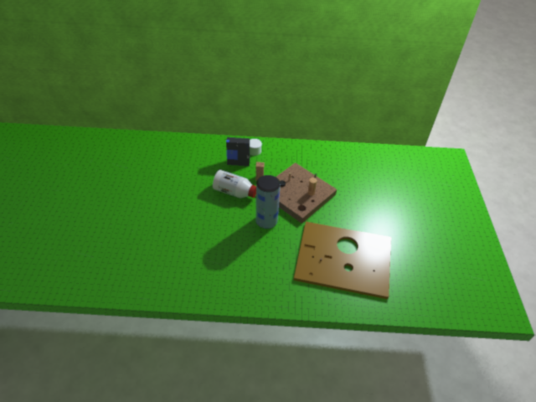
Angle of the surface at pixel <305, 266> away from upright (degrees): 90°
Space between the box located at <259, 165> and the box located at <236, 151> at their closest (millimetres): 41 millimetres
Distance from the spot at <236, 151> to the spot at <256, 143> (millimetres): 82 millimetres
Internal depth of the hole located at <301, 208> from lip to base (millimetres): 13 millimetres
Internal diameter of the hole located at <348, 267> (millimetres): 22 millimetres
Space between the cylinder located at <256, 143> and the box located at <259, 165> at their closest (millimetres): 80 millimetres
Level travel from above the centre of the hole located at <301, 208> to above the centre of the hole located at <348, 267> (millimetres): 188 millimetres
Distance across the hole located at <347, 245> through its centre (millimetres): 50 millimetres
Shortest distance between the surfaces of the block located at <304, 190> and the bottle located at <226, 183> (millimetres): 9 millimetres
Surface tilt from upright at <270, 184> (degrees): 89°
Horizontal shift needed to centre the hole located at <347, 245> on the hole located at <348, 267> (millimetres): 61 millimetres
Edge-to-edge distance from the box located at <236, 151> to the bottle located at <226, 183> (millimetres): 60 millimetres
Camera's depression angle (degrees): 47°
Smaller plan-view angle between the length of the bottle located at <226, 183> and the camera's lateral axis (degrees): 23°
